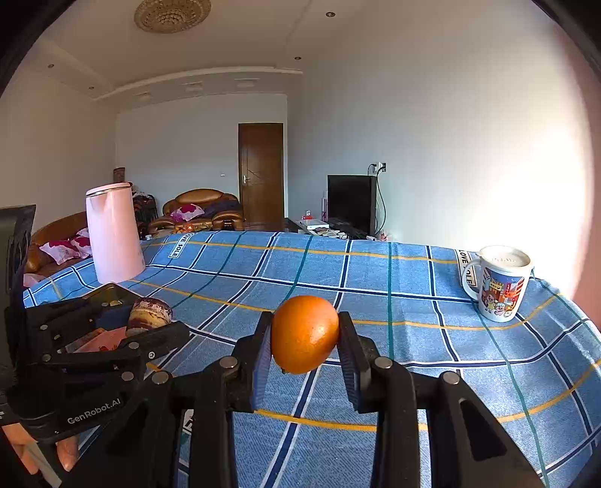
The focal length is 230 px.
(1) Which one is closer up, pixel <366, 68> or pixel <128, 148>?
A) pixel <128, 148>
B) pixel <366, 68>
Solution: B)
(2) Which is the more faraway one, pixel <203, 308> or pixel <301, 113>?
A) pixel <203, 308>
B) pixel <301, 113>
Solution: B)
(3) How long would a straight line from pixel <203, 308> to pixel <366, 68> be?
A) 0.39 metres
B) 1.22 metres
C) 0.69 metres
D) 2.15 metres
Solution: D)
